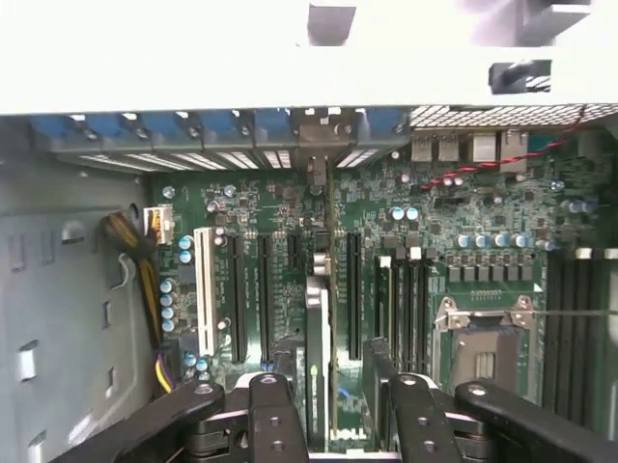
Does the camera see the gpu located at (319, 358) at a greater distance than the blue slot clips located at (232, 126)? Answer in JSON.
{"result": true}
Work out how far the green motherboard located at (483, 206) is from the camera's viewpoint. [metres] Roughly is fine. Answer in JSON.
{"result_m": 0.27}
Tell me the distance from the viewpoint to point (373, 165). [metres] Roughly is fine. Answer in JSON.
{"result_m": 0.26}
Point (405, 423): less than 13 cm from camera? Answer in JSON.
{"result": true}
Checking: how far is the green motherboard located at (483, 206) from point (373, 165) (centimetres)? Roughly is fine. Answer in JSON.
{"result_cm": 8}
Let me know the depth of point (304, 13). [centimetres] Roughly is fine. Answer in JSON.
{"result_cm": 27}
